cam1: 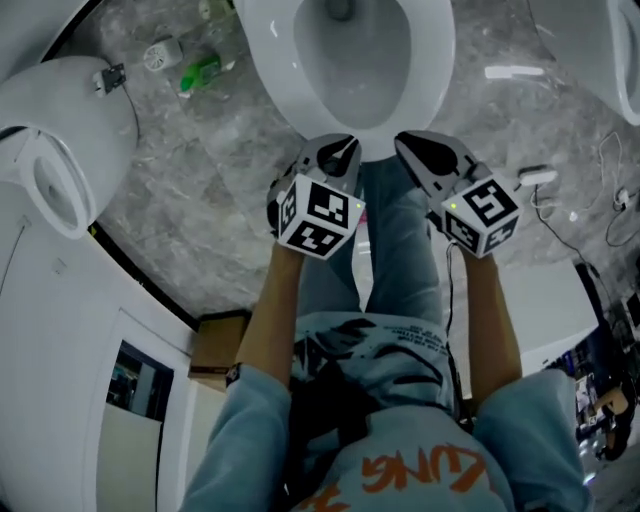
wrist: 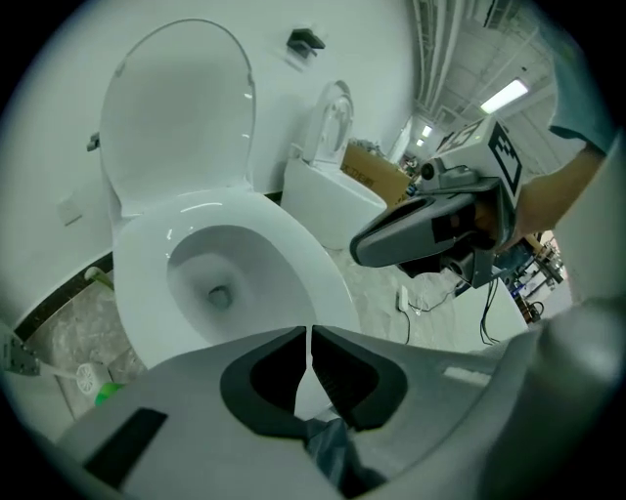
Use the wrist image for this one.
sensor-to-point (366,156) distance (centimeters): 114
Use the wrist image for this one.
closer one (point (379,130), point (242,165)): point (242,165)
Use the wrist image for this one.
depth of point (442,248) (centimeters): 9
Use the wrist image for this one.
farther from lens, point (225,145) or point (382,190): point (382,190)
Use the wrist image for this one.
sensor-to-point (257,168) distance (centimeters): 82
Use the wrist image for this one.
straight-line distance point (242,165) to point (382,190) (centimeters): 124
